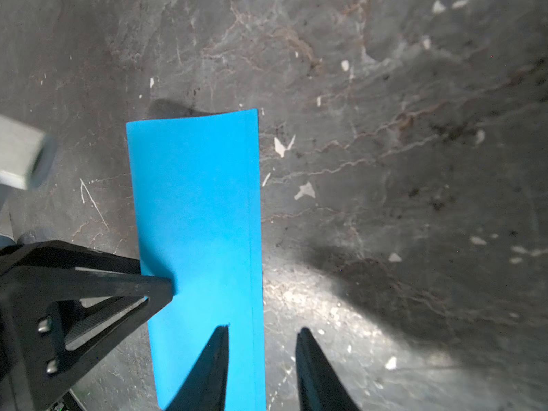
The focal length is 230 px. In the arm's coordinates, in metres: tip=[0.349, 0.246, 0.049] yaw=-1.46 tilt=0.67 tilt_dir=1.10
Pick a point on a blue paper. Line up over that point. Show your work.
Blue paper: at (192, 157)
Spot straight below the gripper: (295, 300)
Offset right in the image: about -0.064 m
Offset up in the image: about 0.072 m
Image right, in the arm's axes = (cos(yaw), sin(yaw)) = (cos(-1.46), sin(-1.46)) = (0.111, -0.994)
Image up, in the arm's axes = (-sin(yaw), cos(yaw)) = (0.994, 0.111)
Move = offset right * image right + offset up * image up = -0.064 * (0.111, -0.994) + 0.072 * (0.994, 0.111) = (0.064, 0.072) m
Target = tip + move = (0.349, 0.246) + (0.064, 0.072) = (0.413, 0.318) m
Distance to move = sqrt(0.064^2 + 0.072^2) = 0.096 m
Already lined up (within 0.02 m)? 0.096 >= 0.02, so no
